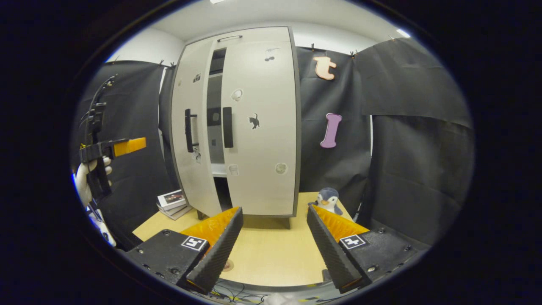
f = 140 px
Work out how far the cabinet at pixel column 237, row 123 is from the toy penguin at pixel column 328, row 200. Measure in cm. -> I'd say 50.3 cm.
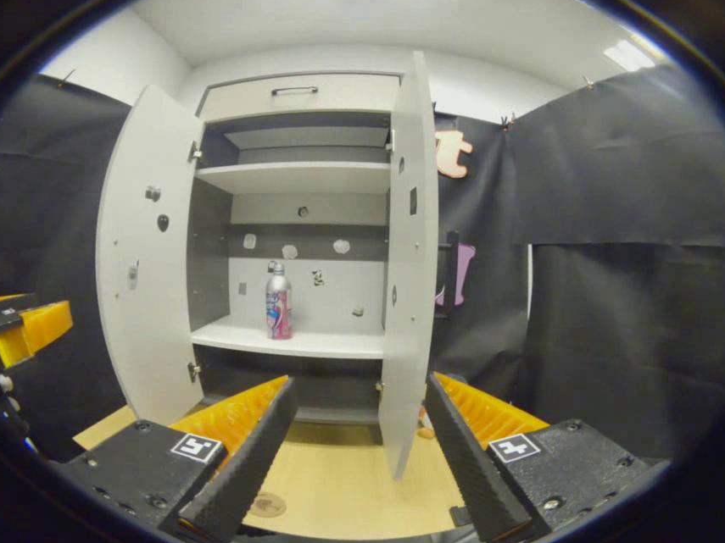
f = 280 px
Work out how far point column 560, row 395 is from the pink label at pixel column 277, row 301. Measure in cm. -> I'd say 101.2 cm.
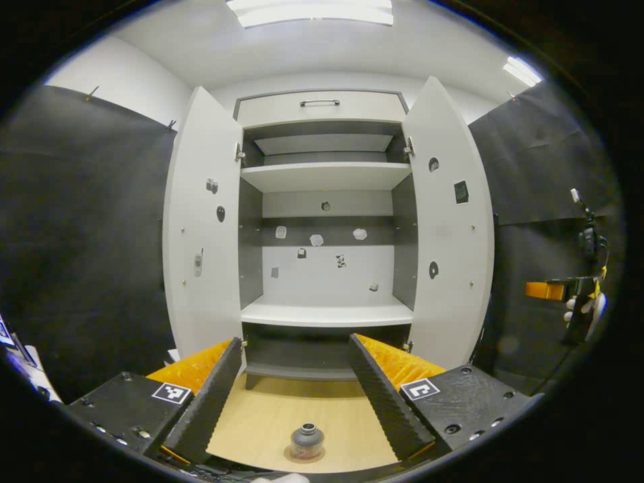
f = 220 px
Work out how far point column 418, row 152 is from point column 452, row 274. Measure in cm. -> I'd say 32.5 cm.
